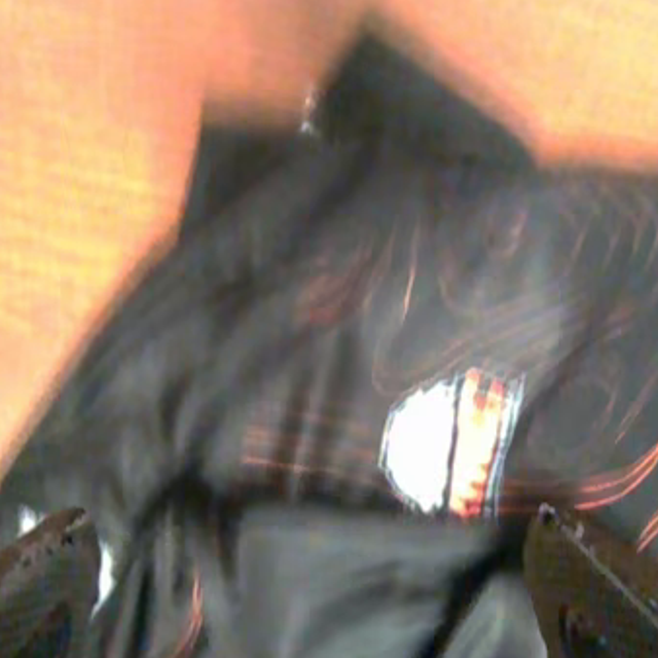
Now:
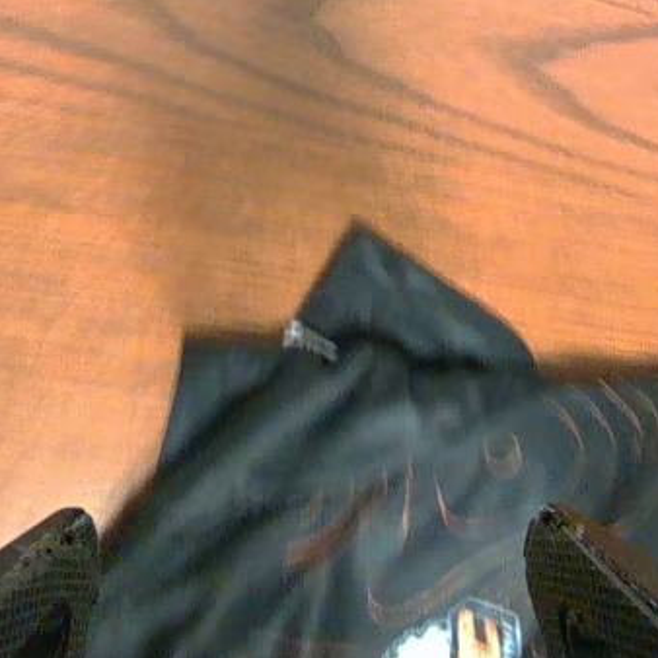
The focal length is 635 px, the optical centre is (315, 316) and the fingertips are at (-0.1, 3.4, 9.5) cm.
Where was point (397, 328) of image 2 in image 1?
[401, 119]
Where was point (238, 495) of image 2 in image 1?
[250, 258]
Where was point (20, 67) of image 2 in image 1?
out of view
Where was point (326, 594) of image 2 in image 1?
[332, 354]
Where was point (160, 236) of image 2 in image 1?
[184, 11]
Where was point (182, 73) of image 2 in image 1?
out of view
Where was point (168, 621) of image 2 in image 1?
[187, 365]
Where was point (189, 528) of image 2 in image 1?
[207, 283]
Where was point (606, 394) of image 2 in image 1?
[606, 195]
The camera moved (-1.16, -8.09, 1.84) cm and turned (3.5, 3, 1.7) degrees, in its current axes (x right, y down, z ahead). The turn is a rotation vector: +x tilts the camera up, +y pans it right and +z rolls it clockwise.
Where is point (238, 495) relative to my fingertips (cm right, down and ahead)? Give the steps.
Match in image 1: (250, 258)
Lens distortion: small
With the camera's turn undone = (250, 258) rotated by (-3.5, -3, -1.7) degrees = (215, 299)
Parallax in y = 299 - 495 = -196 px
Pixels from centre = 299 - 316 = -17 px
Depth = (focal length * move down - pixels from centre * move ahead) / parallax = (635 * (-8.09) - (-17) * 1.84) / (-196) = (-5137.15 - (-31.28)) / (-196) = -5105.87 / (-196) = 26.1 cm
Right of the camera = (x - centre x) * depth / focal length = (238 - 315) * 26.1 / 635 = -3.2 cm
Down from the camera = (y - centre y) * depth / focal length = (495 - 316) * 26.1 / 635 = 7.4 cm
Offset = (right, down, depth) - fingertips = (-3.2, 7.4, 26.1) - (-0.1, 3.4, 9.5) = (-3.1, 4.0, 16.6) cm
Between the fingers? no
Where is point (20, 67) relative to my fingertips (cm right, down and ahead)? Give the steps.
Match in image 1: out of view, so can't triangulate
Depth by eye ≈ 25.8 cm
Right of the camera = (x - centre x) * depth / focal length = (20 - 315) * 25.8 / 635 = -12.0 cm
Down from the camera = (y - centre y) * depth / focal length = (67 - 316) * 25.8 / 635 = -10.1 cm
Offset = (right, down, depth) - fingertips = (-12.0, -10.1, 25.8) - (-0.1, 3.4, 9.5) = (-11.9, -13.5, 16.3) cm
Between the fingers? no
